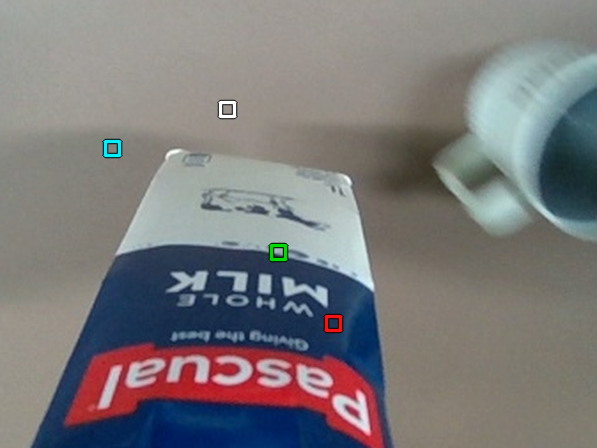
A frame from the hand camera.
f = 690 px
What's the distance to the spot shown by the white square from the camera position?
The depth is 15.6 inches.
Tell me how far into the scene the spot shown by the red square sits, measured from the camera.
5.4 inches or so.
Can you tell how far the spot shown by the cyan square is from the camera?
It's roughly 15.8 inches from the lens.
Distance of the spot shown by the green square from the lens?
6.2 inches from the camera.
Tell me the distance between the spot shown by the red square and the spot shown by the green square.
I get 1.0 inches.
